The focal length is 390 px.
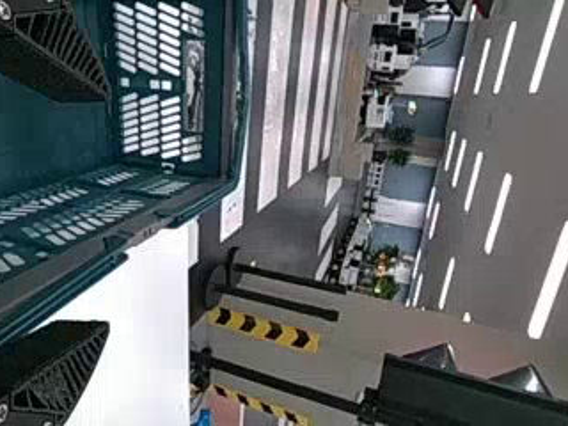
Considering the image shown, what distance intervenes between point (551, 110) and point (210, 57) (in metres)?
5.564

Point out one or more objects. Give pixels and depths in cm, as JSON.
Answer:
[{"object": "crate wall", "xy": [135, 233], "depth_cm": 25.8}]

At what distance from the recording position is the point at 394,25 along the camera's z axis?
8.214 metres

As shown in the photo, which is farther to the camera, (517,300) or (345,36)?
(345,36)

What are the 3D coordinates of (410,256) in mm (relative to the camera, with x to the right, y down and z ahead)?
(4550, 1575, 14322)

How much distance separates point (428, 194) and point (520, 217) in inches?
360.00

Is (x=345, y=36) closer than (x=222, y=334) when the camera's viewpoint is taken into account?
No

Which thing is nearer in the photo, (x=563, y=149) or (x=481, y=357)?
(x=481, y=357)

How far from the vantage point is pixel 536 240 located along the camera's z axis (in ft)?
14.490

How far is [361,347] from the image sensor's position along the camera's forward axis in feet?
8.454

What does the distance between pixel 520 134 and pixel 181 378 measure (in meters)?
6.261

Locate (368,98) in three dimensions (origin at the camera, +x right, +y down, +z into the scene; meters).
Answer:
(1.844, -2.540, 8.670)

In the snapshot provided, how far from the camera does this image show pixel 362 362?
2.508 metres

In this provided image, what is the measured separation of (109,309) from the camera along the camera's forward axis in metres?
0.485

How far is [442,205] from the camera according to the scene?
11.093m

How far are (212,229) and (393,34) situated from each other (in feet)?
24.679

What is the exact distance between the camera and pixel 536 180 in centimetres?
475.9

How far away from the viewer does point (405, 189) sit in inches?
554.95
